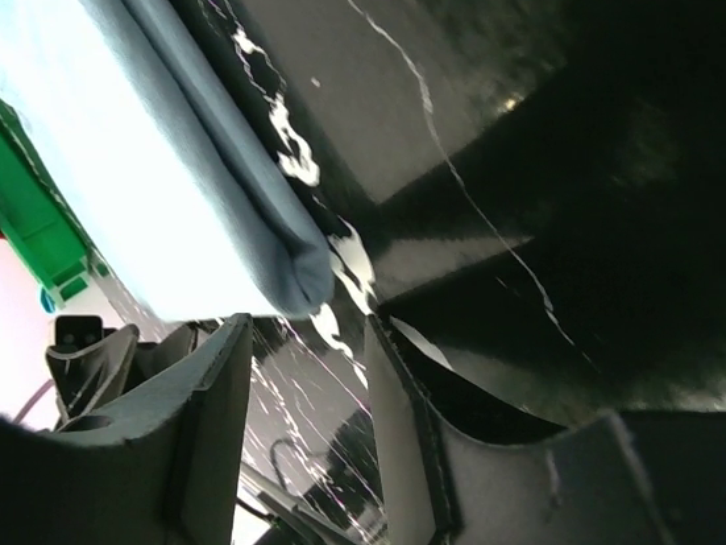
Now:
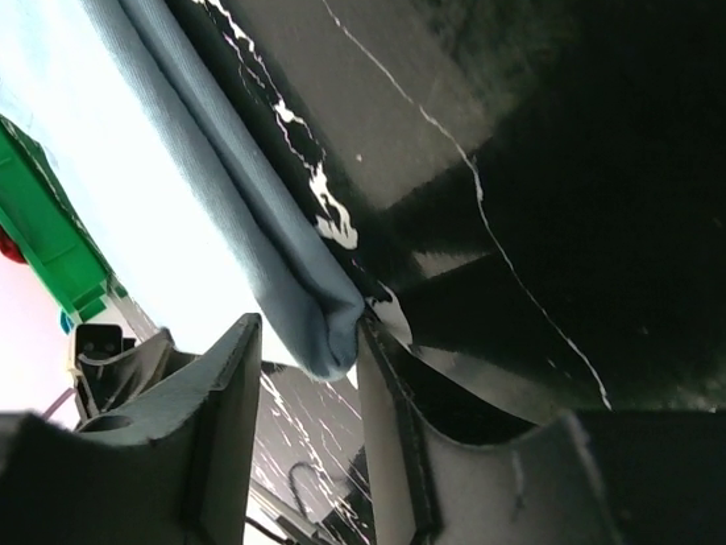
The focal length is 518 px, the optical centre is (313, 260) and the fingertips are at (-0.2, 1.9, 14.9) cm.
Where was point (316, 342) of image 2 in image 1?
[286, 281]
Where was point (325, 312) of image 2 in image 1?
[292, 255]
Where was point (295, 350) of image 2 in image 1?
[268, 292]
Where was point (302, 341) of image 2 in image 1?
[273, 282]
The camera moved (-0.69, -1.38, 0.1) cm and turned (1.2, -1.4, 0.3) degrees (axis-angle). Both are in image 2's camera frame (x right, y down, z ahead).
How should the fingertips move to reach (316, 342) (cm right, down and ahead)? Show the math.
In image 1: (286, 281)
Lens distortion: small
With the camera's turn undone = (286, 281) rotated by (-1.2, 1.4, -0.3) degrees = (299, 292)
Parallax in y = 292 - 342 = -50 px
Pixels from centre = 292 - 260 = 32 px
Depth = (focal length * move down - pixels from centre * move ahead) / parallax = (518 * (-1.38) - 32 * 0.1) / (-50) = (-714.84 - 3.2) / (-50) = -718.04 / (-50) = 14.4 cm
Right of the camera = (x - centre x) * depth / focal length = (316 - 313) * 14.4 / 518 = 0.1 cm
Down from the camera = (y - centre y) * depth / focal length = (342 - 260) * 14.4 / 518 = 2.3 cm
From the fingertips = (right, down, depth) - fingertips = (0.1, 2.3, 14.4) - (-0.2, 1.9, 14.9) = (0.3, 0.4, -0.5) cm
Between the fingers? yes
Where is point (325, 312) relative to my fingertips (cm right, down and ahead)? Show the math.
In image 1: (292, 255)
Lens distortion: small
With the camera's turn undone = (292, 255) rotated by (-1.2, 1.4, -0.3) degrees = (305, 266)
Parallax in y = 266 - 312 = -46 px
Pixels from centre = 266 - 260 = 6 px
Depth = (focal length * move down - pixels from centre * move ahead) / parallax = (518 * (-1.38) - 6 * 0.1) / (-46) = (-714.84 - 0.6) / (-46) = -715.44 / (-46) = 15.6 cm
Right of the camera = (x - centre x) * depth / focal length = (325 - 313) * 15.6 / 518 = 0.4 cm
Down from the camera = (y - centre y) * depth / focal length = (312 - 260) * 15.6 / 518 = 1.6 cm
From the fingertips = (right, down, depth) - fingertips = (0.4, 1.6, 15.6) - (-0.2, 1.9, 14.9) = (0.6, -0.3, 0.7) cm
Between the fingers? maybe
